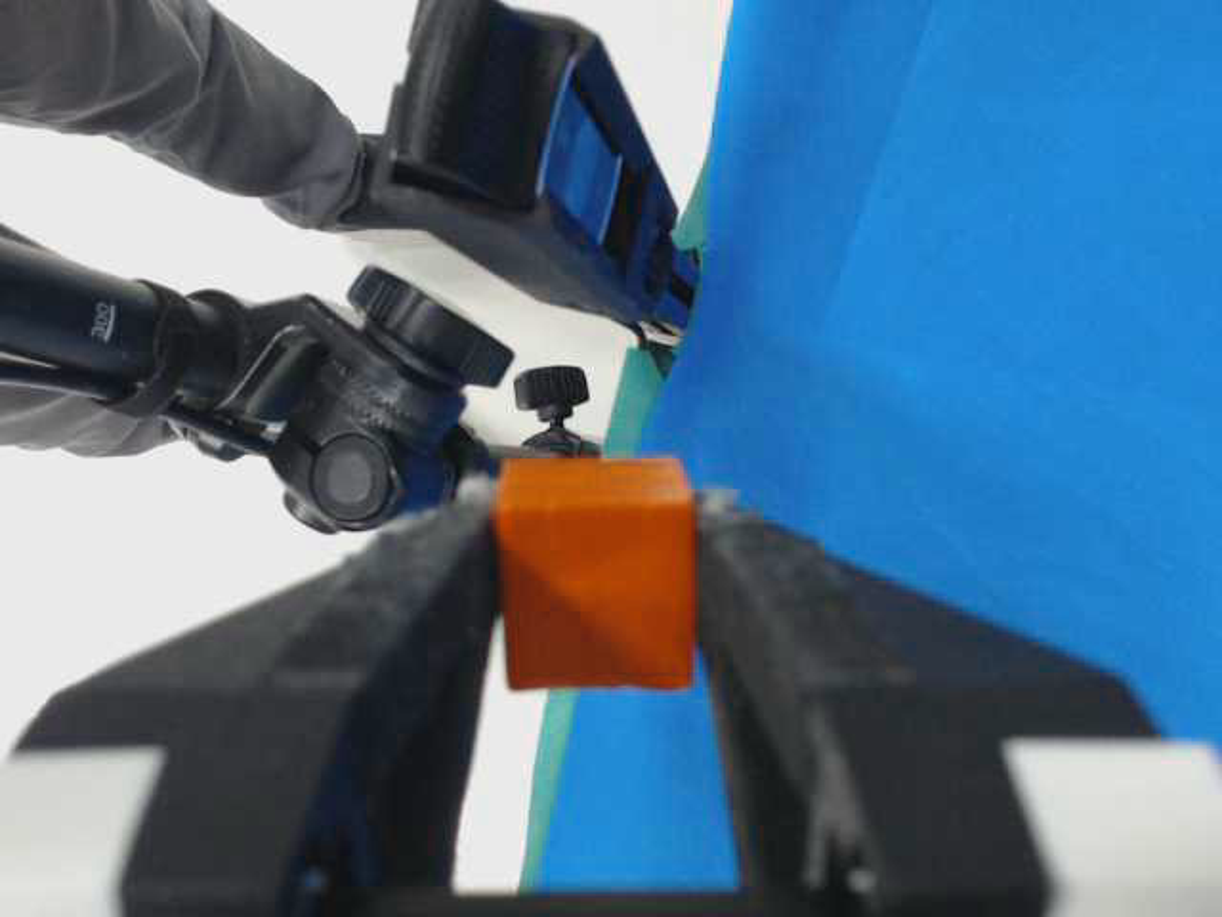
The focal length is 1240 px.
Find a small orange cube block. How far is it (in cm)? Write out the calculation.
Location: (596, 535)
Opposite edges: (595, 459), (595, 684)
Apparent size = 684 - 459 = 225 px
Real size ≈ 2.9 cm
Depth = focal length * real size / apparent size = 1240 * 2.9 / 225 = 16.0 cm
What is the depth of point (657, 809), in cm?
42.7
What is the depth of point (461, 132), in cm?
18.6
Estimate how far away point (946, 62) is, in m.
0.410
